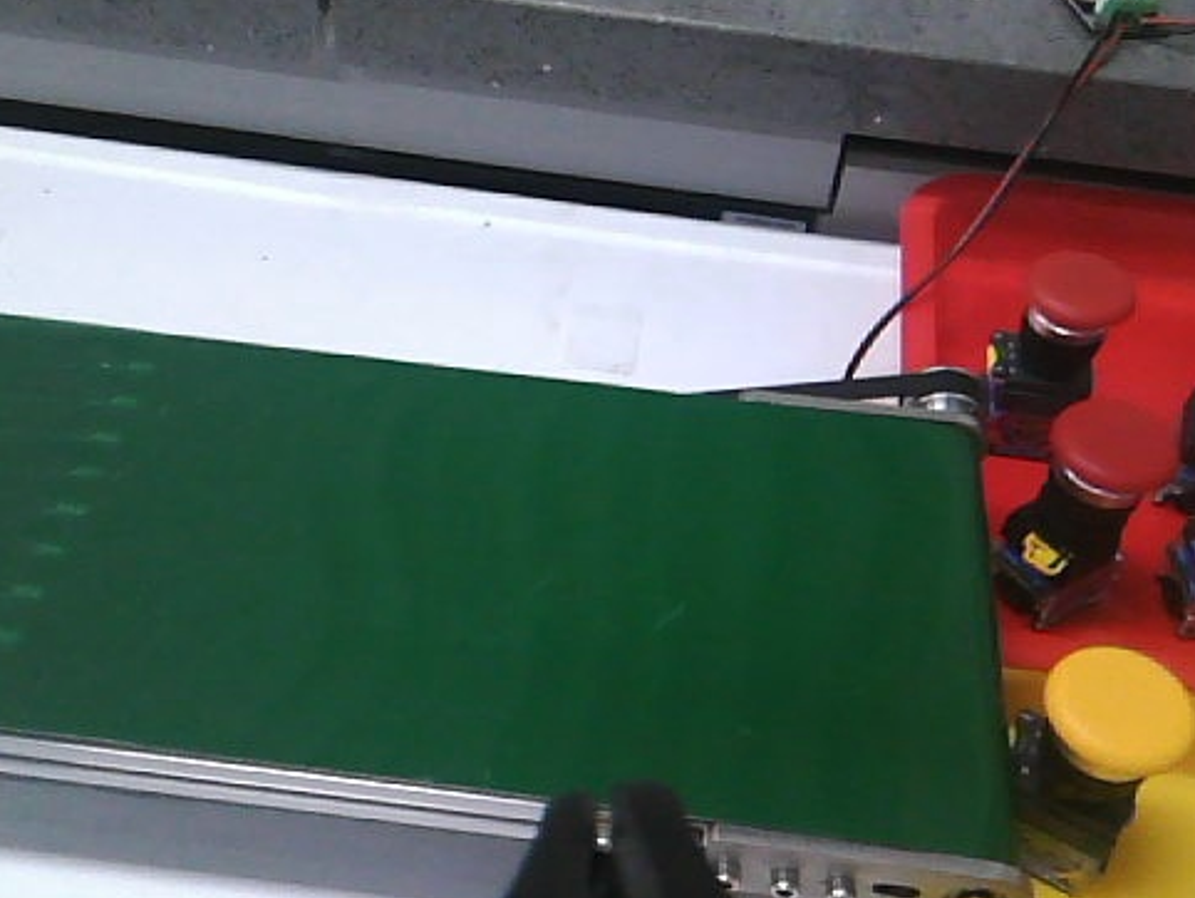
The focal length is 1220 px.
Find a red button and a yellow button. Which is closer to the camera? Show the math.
Red button: at (1084, 293), depth ~ 42.0 cm
Yellow button: at (1121, 715), depth ~ 31.5 cm
Depths: 31.5 < 42.0
Closer: yellow button
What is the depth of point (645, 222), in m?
0.563
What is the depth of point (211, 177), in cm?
56.9
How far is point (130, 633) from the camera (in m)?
0.328
